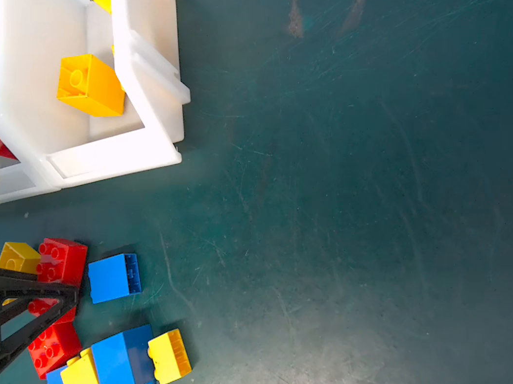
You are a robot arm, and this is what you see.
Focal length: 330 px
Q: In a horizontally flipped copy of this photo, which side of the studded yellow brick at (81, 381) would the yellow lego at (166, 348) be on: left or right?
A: Left
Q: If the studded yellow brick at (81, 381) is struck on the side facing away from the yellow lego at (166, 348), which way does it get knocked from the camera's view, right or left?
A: Right
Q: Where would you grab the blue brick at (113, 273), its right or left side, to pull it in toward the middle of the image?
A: Right
